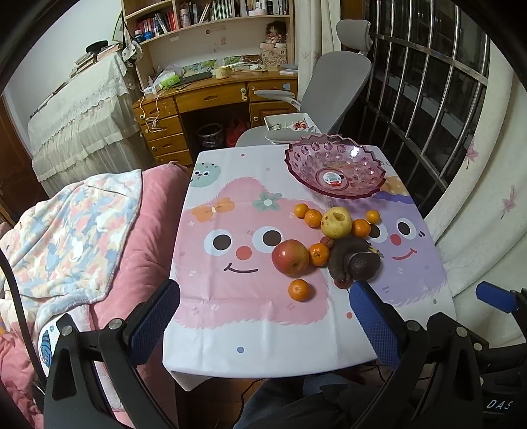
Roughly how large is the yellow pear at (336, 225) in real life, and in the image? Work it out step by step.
True size: about 6.8 cm
Endpoints: (336, 206), (336, 239)
Size in the image = 239 - 206 = 33 px
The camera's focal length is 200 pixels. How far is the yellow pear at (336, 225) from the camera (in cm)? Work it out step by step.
Distance = focal length * true size / size in the image = 200 * 6.8 / 33 = 41.2 cm
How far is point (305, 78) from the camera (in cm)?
90.9
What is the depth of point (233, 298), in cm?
37.2
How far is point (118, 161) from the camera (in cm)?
126.5
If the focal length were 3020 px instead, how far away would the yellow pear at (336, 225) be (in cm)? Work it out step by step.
Distance = focal length * true size / size in the image = 3020 * 6.8 / 33 = 622.3 cm
